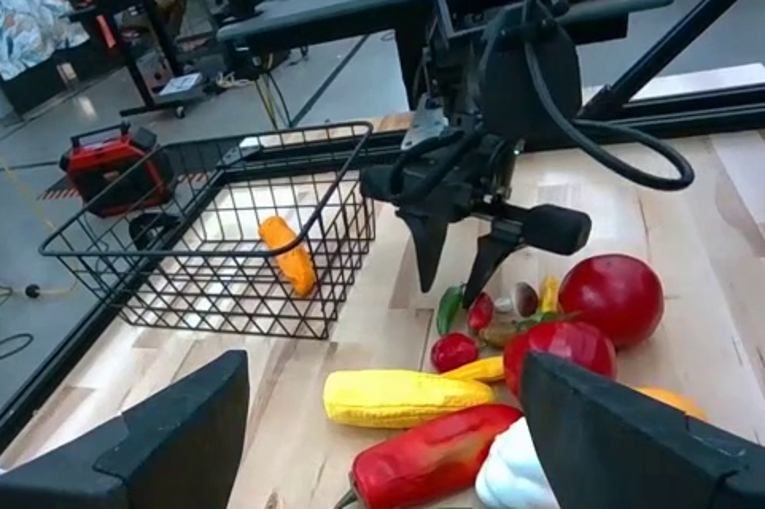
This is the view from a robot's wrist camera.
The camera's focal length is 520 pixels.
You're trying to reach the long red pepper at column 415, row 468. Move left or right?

right

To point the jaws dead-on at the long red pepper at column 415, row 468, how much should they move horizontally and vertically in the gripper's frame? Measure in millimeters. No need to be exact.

right 35, down 159

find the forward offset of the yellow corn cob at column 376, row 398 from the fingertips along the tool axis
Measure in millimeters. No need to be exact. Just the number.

212

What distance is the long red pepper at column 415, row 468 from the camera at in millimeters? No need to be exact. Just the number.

314

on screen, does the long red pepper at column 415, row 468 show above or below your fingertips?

below

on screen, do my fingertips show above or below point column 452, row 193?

below

